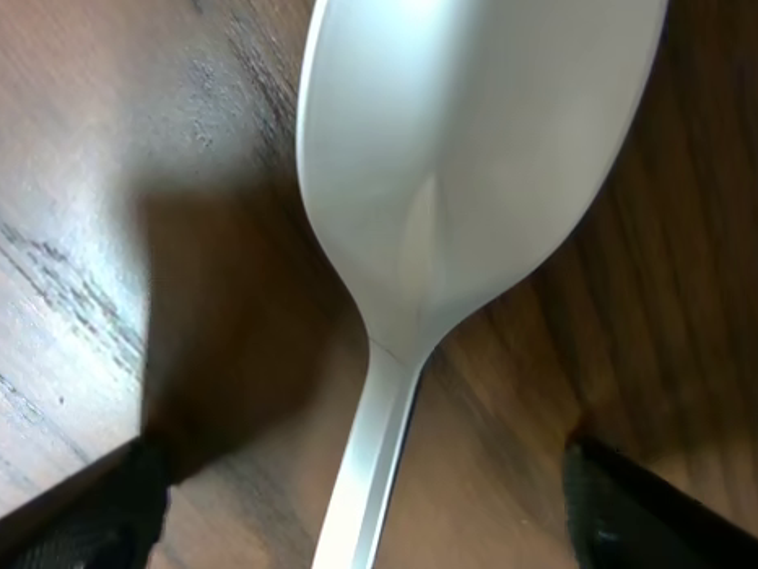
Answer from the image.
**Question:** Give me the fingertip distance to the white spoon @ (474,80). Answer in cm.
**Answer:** Something like 6.7 cm.

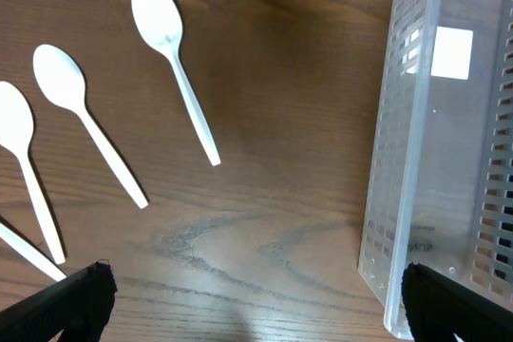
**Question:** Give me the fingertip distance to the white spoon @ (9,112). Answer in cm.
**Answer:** Something like 29.0 cm.

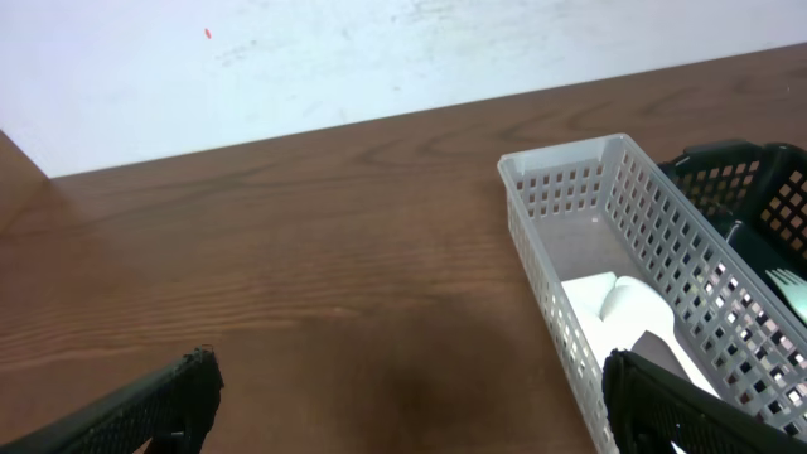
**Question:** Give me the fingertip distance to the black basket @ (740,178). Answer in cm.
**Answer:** Something like 41.0 cm.

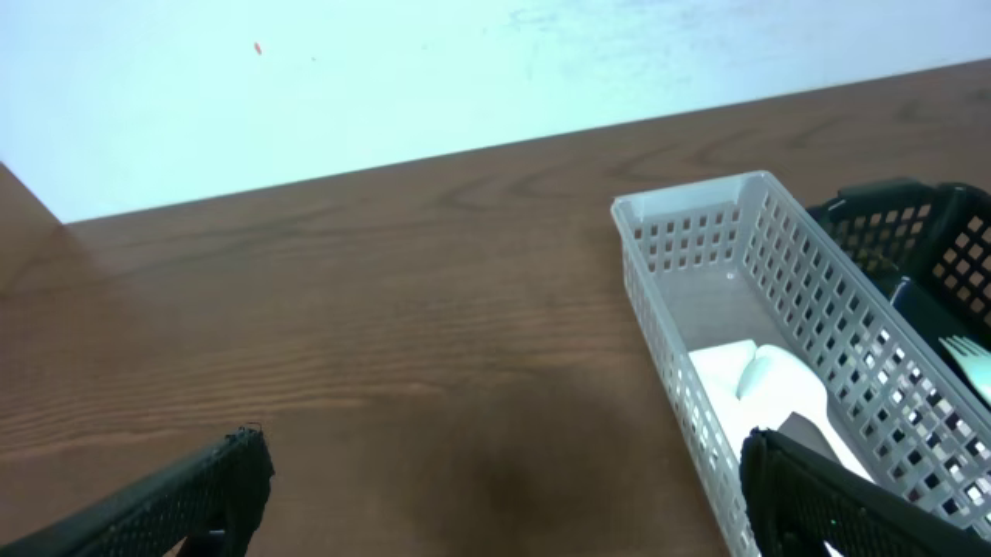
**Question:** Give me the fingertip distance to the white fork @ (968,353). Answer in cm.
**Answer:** Something like 40.5 cm.

